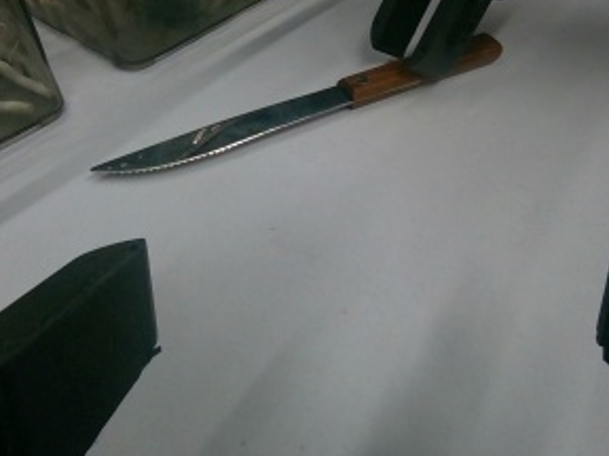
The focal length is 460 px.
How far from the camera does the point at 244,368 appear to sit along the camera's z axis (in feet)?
0.441

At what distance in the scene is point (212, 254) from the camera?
15.7 centimetres

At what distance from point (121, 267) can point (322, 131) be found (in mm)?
137

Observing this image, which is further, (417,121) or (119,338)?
(417,121)

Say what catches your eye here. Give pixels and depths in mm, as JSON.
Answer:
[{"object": "knife", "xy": [235, 129], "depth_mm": 191}]

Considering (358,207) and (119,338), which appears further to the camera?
(358,207)

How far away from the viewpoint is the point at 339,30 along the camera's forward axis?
0.249 m

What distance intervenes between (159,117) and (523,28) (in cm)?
22.1

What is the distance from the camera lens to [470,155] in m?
0.197

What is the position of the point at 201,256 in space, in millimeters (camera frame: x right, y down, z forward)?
(-34, 10, 156)

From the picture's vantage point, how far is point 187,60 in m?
0.221

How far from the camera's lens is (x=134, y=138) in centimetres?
18.7

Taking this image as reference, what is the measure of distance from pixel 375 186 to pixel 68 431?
13.9 centimetres

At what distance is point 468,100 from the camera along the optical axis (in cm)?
22.1

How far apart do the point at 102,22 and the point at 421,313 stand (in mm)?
176

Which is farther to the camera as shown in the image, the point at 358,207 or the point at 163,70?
the point at 163,70

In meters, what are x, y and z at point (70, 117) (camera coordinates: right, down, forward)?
(-0.095, -0.045, 0.192)

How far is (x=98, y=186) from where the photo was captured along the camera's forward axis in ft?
0.562
